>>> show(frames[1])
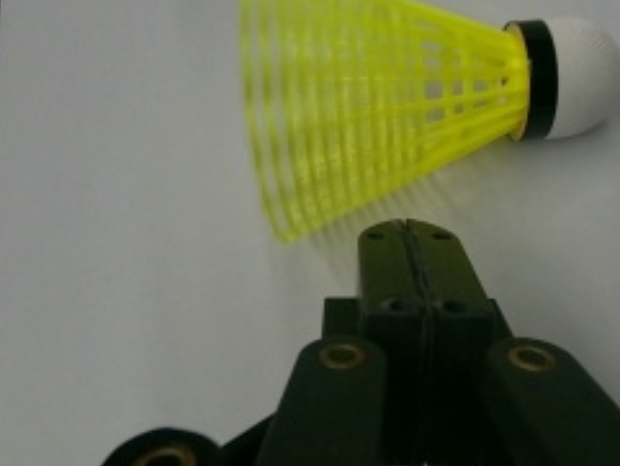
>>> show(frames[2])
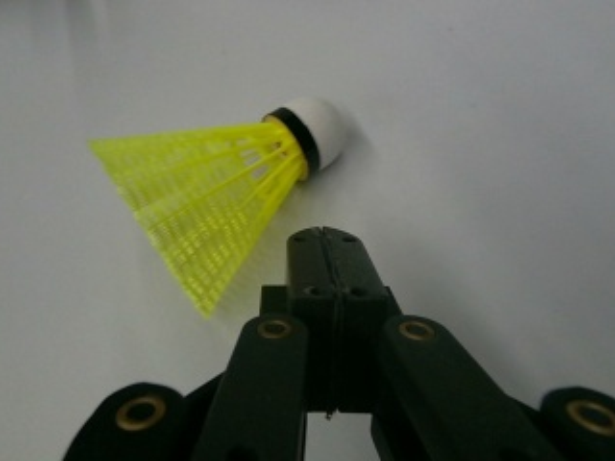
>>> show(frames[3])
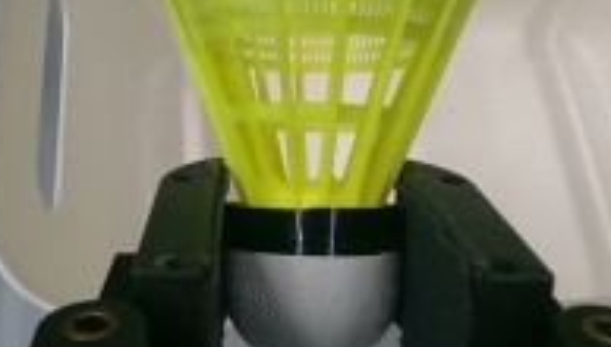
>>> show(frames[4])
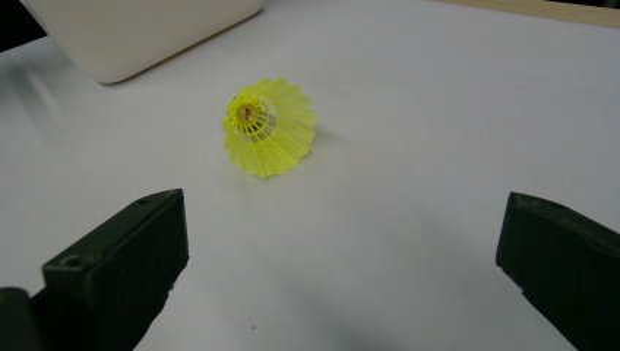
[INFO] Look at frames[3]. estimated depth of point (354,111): 8.9 centimetres.
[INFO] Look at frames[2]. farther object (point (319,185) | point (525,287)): Point (319,185).
